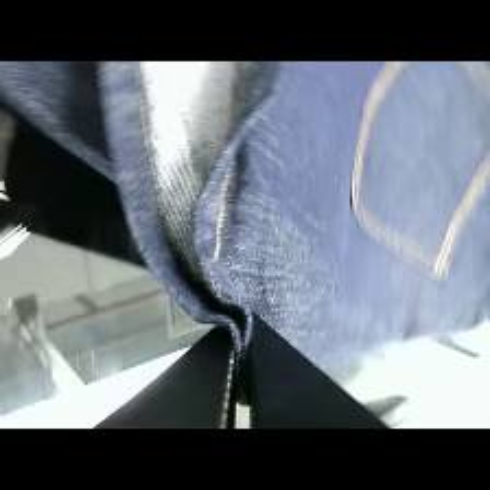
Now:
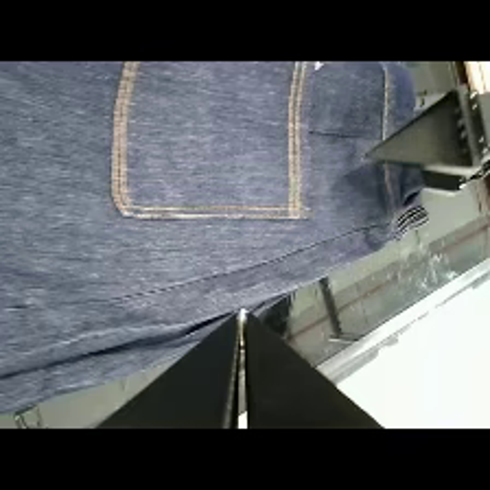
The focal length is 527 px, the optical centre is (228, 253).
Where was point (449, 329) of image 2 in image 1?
out of view
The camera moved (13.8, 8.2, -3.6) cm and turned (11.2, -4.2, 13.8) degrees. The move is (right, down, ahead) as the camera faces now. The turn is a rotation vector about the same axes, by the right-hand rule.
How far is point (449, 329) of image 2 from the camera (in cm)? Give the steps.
Same point in image 1: out of view, so can't triangulate
Depth: about 50.3 cm
